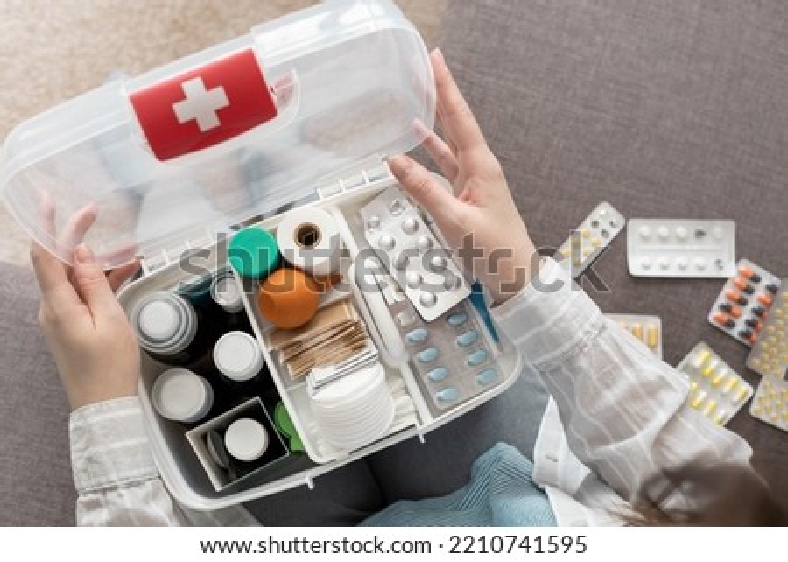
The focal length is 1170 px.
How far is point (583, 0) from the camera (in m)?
1.00
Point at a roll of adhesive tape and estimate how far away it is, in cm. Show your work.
Location: (310, 242)
Edges: (291, 212), (331, 275)
Span in pixels = √((331 - 291)² + (275 - 212)²) = 75 px
True span ≈ 5.5 cm
Depth = focal length × true span / span in pixels = 1170 × 5.5 / 75 = 85.8 cm
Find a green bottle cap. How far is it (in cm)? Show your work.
Location: (253, 252)
Edges: (242, 230), (265, 275)
Span in pixels = √((265 - 242)² + (275 - 230)²) = 51 px
True span ≈ 3.7 cm
Depth = focal length × true span / span in pixels = 1170 × 3.7 / 51 = 84.9 cm
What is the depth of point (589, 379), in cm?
84.9
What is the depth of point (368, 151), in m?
0.95
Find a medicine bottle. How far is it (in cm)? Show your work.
Location: (168, 328)
Edges: (142, 298), (197, 363)
Span in pixels = √((197 - 142)² + (363 - 298)²) = 85 px
True span ≈ 6.1 cm
Depth = focal length × true span / span in pixels = 1170 × 6.1 / 85 = 84.0 cm
